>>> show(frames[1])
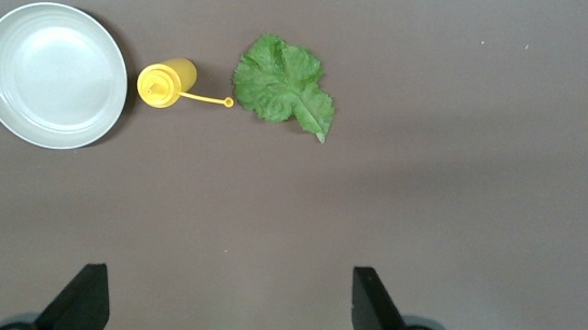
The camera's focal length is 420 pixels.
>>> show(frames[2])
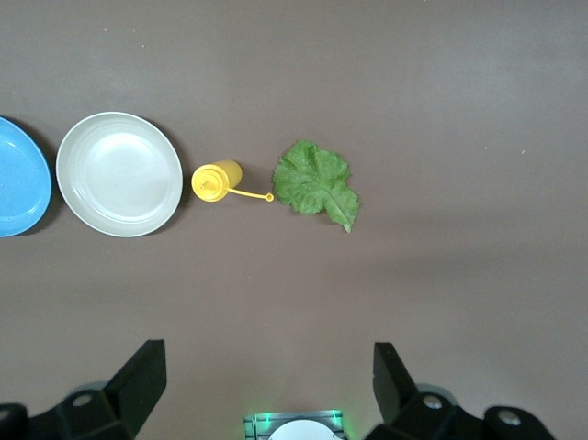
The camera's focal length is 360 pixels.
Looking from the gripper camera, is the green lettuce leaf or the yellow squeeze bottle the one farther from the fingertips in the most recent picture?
The green lettuce leaf
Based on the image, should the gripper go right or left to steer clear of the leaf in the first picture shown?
Left
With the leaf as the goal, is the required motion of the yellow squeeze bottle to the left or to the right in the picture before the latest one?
Right
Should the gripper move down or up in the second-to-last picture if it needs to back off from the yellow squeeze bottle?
Down
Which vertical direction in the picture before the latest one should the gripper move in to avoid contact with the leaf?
Down
